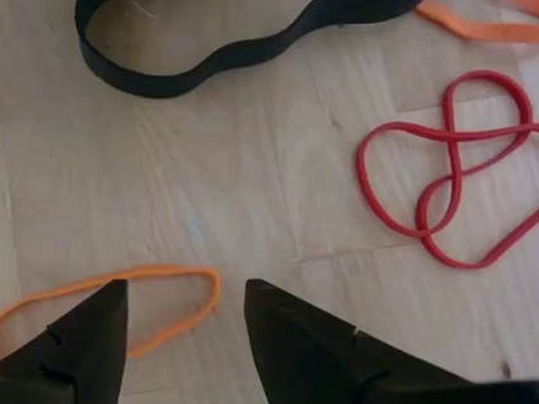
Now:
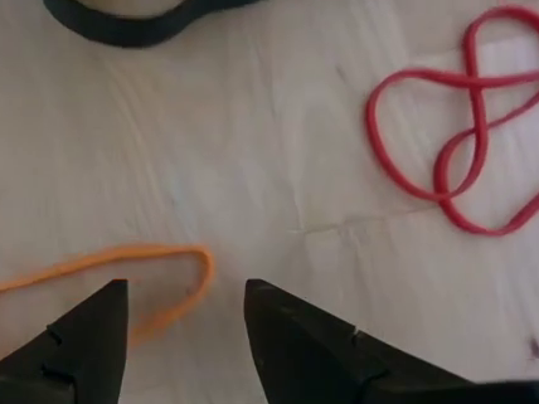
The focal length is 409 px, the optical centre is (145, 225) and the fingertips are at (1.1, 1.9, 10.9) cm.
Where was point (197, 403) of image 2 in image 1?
out of view
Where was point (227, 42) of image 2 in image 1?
[238, 95]
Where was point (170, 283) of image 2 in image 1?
[182, 300]
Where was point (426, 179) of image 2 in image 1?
[408, 217]
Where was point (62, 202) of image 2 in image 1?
[92, 225]
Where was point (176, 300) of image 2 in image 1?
[187, 314]
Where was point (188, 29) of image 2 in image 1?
[205, 84]
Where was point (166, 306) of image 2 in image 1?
[178, 319]
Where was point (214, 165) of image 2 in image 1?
[224, 199]
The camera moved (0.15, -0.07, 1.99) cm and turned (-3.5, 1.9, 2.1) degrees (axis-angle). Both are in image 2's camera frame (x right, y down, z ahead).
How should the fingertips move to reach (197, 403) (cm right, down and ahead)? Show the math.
In image 1: out of view, so can't triangulate
Depth ~ 11.2 cm
Right of the camera = (x - centre x) * depth / focal length = (197 - 145) * 11.2 / 409 = 1.4 cm
Down from the camera = (y - centre y) * depth / focal length = (403 - 225) * 11.2 / 409 = 4.9 cm
Offset = (right, down, depth) - fingertips = (1.4, 4.9, 11.2) - (1.1, 1.9, 10.9) = (0.3, 3.0, 0.3) cm
Between the fingers? no
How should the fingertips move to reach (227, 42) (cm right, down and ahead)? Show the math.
In image 1: (238, 95)
Lens distortion: small
Without the rotation = (238, 95) rotated by (3.5, -1.9, -2.1) degrees = (220, 65)
Parallax in y = 65 - 42 = 23 px
Pixels from centre = 65 - 225 = -160 px
Depth = (focal length * move down - pixels from centre * move ahead) / parallax = (409 * (-0.07) - (-160) * 1.99) / 23 = (-28.63 - (-318.4)) / 23 = 289.77 / 23 = 12.6 cm
Right of the camera = (x - centre x) * depth / focal length = (227 - 145) * 12.6 / 409 = 2.5 cm
Down from the camera = (y - centre y) * depth / focal length = (42 - 225) * 12.6 / 409 = -5.6 cm
Offset = (right, down, depth) - fingertips = (2.5, -5.6, 12.6) - (1.1, 1.9, 10.9) = (1.4, -7.5, 1.7) cm
Between the fingers? no
